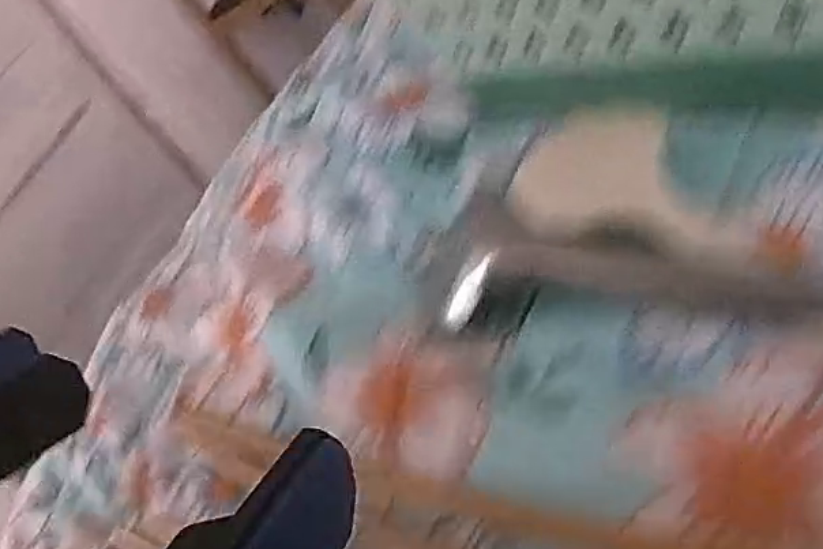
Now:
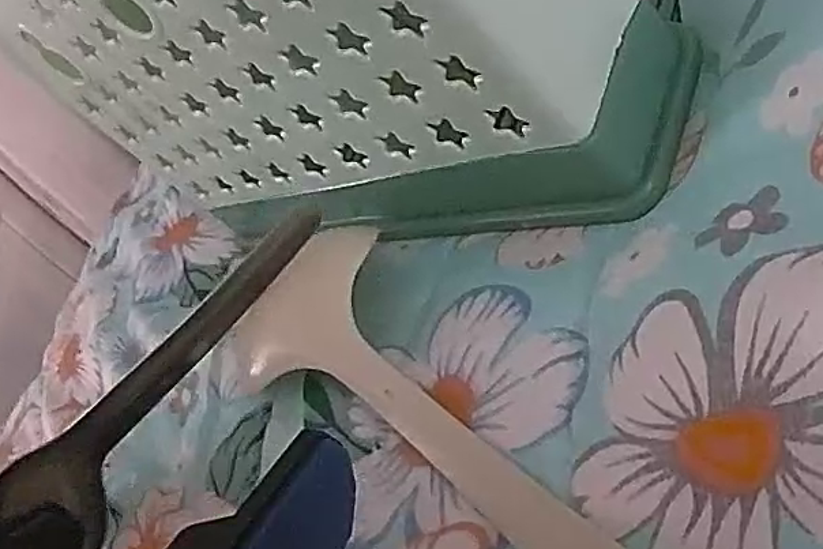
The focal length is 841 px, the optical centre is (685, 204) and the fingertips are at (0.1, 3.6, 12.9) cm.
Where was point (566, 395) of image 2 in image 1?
out of view
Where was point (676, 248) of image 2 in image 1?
out of view
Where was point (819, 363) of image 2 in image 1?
out of view
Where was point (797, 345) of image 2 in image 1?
out of view
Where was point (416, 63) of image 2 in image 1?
out of view
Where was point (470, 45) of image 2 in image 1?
out of view
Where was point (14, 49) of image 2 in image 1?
out of view
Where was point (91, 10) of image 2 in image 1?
out of view
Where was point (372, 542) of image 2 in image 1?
[699, 365]
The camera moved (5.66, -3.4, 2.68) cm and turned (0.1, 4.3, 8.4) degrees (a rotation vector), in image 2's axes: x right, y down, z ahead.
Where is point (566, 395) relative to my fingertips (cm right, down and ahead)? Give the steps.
Same point in image 1: out of view, so can't triangulate
Depth by eye: about 15.1 cm
Right of the camera = (x - centre x) * depth / focal length = (566 - 685) * 15.1 / 841 = -2.1 cm
Down from the camera = (y - centre y) * depth / focal length = (395 - 204) * 15.1 / 841 = 3.4 cm
Offset = (right, down, depth) - fingertips = (-2.1, 3.4, 15.1) - (0.1, 3.6, 12.9) = (-2.2, -0.2, 2.2) cm
Would closing now pinch that exact spot? no
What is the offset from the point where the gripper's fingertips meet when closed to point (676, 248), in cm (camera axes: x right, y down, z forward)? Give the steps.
Same point in image 1: out of view, so can't triangulate
Depth by eye: about 15.9 cm
Right of the camera = (x - centre x) * depth / focal length = (676 - 685) * 15.9 / 841 = -0.2 cm
Down from the camera = (y - centre y) * depth / focal length = (248 - 204) * 15.9 / 841 = 0.8 cm
Offset = (right, down, depth) - fingertips = (-0.2, 0.8, 15.9) - (0.1, 3.6, 12.9) = (-0.3, -2.8, 3.0) cm
Would closing now pinch that exact spot? no
